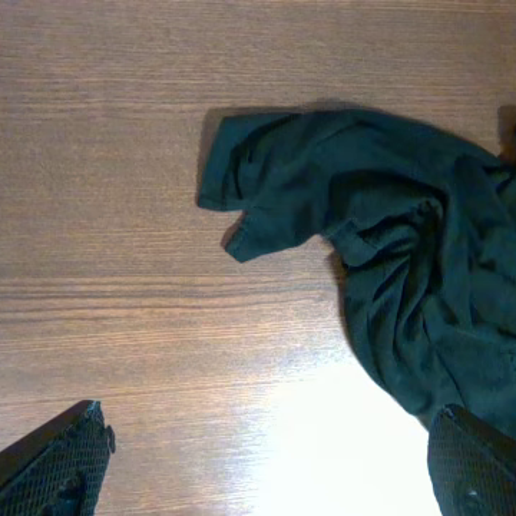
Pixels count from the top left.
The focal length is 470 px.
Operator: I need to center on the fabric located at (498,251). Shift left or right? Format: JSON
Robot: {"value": "right"}
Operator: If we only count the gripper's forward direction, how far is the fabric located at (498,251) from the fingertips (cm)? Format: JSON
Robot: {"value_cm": 34.4}
